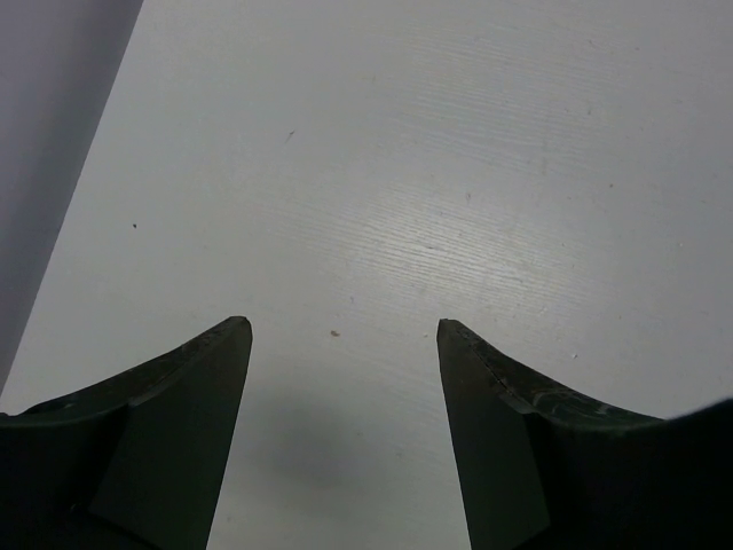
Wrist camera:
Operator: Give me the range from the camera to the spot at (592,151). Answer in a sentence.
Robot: The spot at (592,151) is at a depth of 35.7 cm.
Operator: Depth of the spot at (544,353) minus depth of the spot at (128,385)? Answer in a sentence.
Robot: Along the depth axis, the spot at (544,353) lies beyond the spot at (128,385) by 25.5 cm.
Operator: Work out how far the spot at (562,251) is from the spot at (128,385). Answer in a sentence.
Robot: The 3D distance between the spot at (562,251) and the spot at (128,385) comes to 33.6 cm.
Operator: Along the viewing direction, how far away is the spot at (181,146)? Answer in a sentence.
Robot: Judging by eye, the spot at (181,146) is 38.2 cm from the camera.
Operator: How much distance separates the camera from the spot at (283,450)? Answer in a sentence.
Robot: The spot at (283,450) has a depth from the camera of 35.0 cm.
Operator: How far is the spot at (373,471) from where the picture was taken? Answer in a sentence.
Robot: The spot at (373,471) lies at roughly 34.4 cm from the camera.
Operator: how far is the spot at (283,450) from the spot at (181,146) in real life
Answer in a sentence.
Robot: Between the spot at (181,146) and the spot at (283,450), the distance is 26.6 cm.
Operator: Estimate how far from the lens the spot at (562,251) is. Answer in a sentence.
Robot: The camera is separated from the spot at (562,251) by 35.0 cm.
